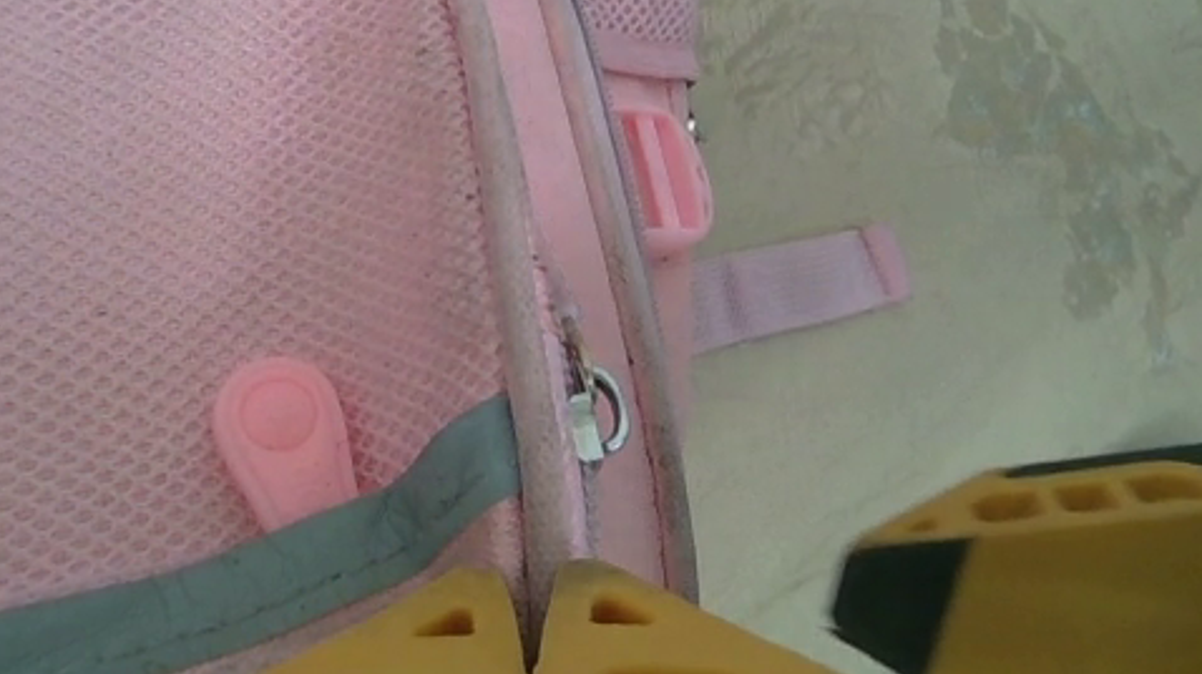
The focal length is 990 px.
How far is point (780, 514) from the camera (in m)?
0.28
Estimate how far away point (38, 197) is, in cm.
12.4
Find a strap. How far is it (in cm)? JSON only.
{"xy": [805, 282], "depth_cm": 30.6}
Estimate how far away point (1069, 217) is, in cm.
38.9
